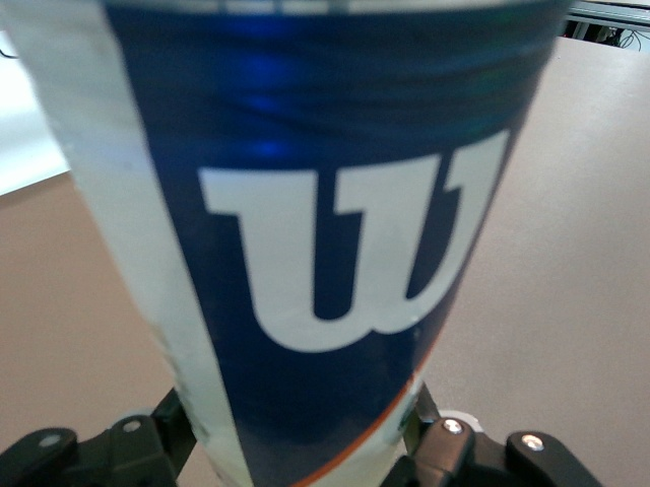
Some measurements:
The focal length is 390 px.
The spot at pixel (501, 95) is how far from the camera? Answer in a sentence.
It's 63 mm away.
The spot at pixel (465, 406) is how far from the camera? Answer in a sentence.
It's 230 mm away.
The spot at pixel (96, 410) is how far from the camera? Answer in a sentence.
It's 220 mm away.
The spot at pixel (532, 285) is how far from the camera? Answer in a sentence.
It's 308 mm away.
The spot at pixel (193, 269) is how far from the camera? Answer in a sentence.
It's 64 mm away.
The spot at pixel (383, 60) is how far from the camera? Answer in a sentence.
It's 52 mm away.
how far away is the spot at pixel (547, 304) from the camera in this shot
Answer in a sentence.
The spot at pixel (547, 304) sits about 293 mm away.
